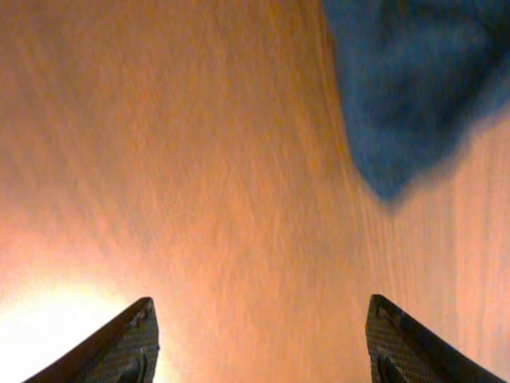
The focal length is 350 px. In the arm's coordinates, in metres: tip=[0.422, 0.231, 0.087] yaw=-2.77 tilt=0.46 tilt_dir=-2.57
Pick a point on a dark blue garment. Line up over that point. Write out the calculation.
Dark blue garment: pixel (441, 59)
Going straight down, the gripper lands at: (177, 190)
Offset right in the image ~ 0.180 m
Offset up in the image ~ 0.068 m
Image right, in the arm's axes = (cos(yaw), sin(yaw)) = (cos(-2.77), sin(-2.77)) = (-0.932, -0.363)
Image up, in the arm's axes = (-sin(yaw), cos(yaw)) = (0.363, -0.932)
Move = offset right * image right + offset up * image up = 0.180 * (-0.932, -0.363) + 0.068 * (0.363, -0.932) = (-0.143, -0.129) m
Target = tip + move = (0.422, 0.231) + (-0.143, -0.129) = (0.279, 0.102) m
Distance to move = sqrt((-0.143)**2 + (-0.129)**2) = 0.193 m
Lined up before the move (within 0.02 m)? 0.193 >= 0.02, so no
